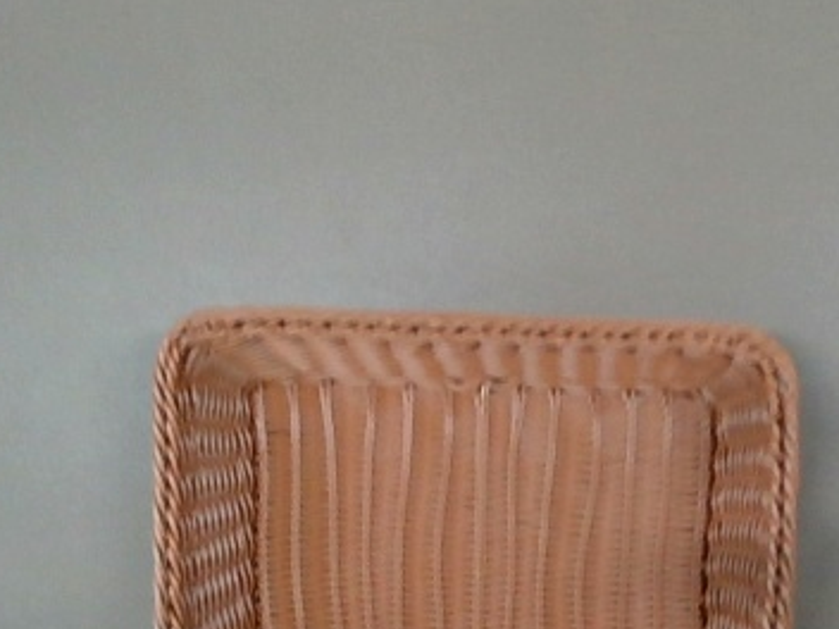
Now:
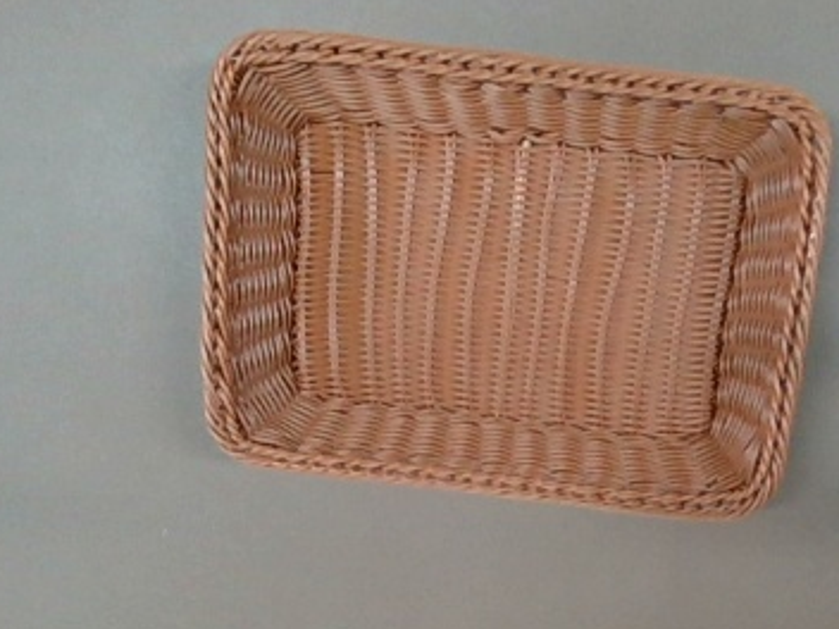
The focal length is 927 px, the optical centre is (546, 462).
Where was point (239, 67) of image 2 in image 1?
[185, 346]
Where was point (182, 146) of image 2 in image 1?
[135, 416]
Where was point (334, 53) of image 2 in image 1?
[280, 326]
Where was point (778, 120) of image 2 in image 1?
[738, 359]
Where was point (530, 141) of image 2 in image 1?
[488, 389]
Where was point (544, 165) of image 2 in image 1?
[505, 411]
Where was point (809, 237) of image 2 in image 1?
[783, 472]
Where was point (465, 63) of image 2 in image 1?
[414, 327]
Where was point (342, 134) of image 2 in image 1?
[296, 394]
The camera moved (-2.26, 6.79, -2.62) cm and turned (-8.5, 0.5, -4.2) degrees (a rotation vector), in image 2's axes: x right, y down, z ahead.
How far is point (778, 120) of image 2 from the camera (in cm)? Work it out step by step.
Same point in image 1: (738, 359)
Lens distortion: small
Without the rotation = (738, 359) rotated by (8.5, -0.5, 4.2) degrees = (747, 231)
Disparity in y = 231 − 120 = 111 px
Pixels from centre = 231 − 462 = -231 px
Depth = (focal length × move down − pixels from centre × move ahead) / disparity = (927 × 6.79 − (-231) × (-2.62)) / 111 = (6294.33 − 605.22) / 111 = 5689.11 / 111 = 51.3 cm
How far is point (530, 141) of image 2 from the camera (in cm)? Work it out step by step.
Same point in image 1: (488, 389)
Lens distortion: small
Without the rotation = (488, 389) rotated by (8.5, -0.5, 4.2) degrees = (489, 243)
Disparity in y = 243 − 141 = 102 px
Pixels from centre = 243 − 462 = -219 px
Depth = (focal length × move down − pixels from centre × move ahead) / disparity = (927 × 6.79 − (-219) × (-2.62)) / 102 = (6294.33 − 573.78) / 102 = 5720.55 / 102 = 56.1 cm
